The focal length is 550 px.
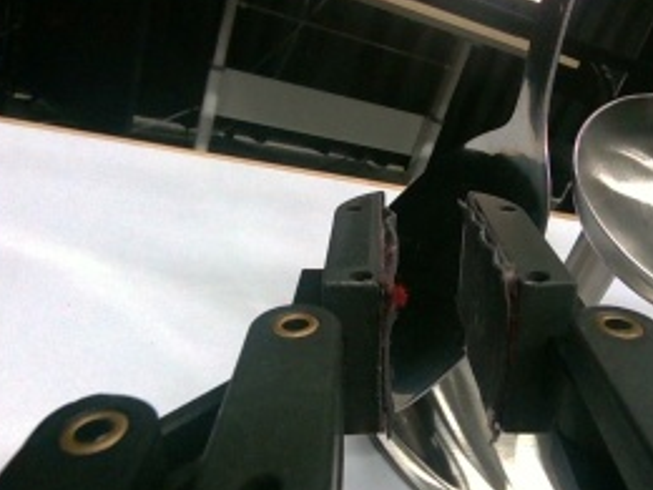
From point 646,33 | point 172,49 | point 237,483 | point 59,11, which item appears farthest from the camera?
point 646,33

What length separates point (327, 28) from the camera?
1747mm

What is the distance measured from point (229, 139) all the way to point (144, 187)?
1.629 metres

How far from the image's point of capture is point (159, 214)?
0.998 feet

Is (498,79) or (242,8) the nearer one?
(242,8)

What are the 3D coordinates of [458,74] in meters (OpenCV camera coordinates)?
(0.416, -0.537, 1.665)

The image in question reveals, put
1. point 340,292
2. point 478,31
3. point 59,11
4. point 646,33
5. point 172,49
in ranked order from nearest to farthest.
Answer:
1. point 340,292
2. point 478,31
3. point 59,11
4. point 172,49
5. point 646,33

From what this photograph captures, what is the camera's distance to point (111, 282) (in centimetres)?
24.5

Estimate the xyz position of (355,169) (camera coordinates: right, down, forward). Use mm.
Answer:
(110, -278, 1998)

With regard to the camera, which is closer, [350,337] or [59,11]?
[350,337]

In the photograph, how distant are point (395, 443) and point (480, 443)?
3.7 centimetres

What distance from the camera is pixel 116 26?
1514mm

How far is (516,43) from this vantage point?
1.326 meters

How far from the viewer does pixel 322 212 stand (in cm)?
37.2

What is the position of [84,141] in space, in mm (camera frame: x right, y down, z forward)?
(-152, -65, 355)

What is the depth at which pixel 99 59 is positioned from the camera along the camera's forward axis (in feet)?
5.222

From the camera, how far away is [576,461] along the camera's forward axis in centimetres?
7.0

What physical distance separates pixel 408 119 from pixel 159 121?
0.893 metres

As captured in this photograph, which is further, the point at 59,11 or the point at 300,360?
the point at 59,11

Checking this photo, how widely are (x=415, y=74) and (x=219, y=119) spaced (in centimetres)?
69.2

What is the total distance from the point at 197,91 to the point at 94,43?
1.417ft

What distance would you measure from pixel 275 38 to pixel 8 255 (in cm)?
164.4

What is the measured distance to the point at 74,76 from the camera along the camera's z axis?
5.515ft
